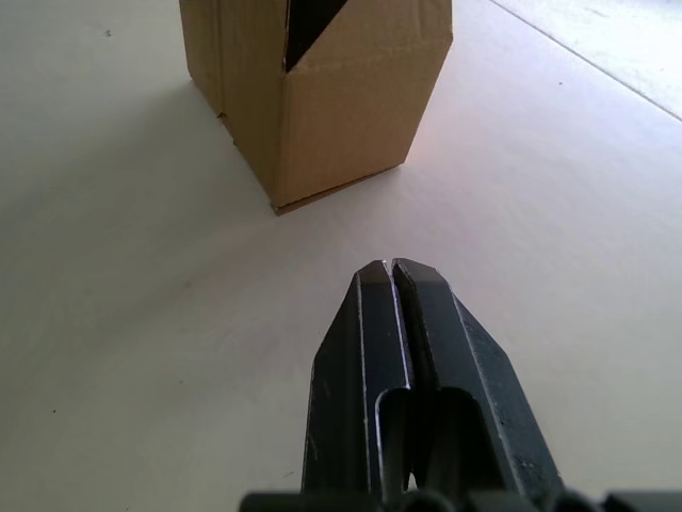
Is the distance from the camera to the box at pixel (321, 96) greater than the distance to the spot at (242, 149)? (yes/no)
No.

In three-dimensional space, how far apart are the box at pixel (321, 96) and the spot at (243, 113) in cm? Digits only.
4.3

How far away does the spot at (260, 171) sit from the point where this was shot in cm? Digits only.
17.2

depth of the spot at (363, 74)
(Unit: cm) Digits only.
14.1

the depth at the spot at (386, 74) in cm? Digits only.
14.6

